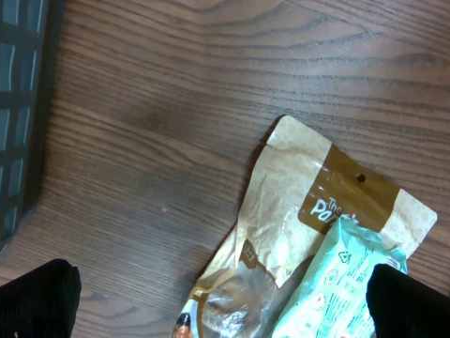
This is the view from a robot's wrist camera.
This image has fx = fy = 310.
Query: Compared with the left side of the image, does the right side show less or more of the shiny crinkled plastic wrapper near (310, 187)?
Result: more
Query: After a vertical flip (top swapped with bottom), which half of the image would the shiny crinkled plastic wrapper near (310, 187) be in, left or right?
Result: right
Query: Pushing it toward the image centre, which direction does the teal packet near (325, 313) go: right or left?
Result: left
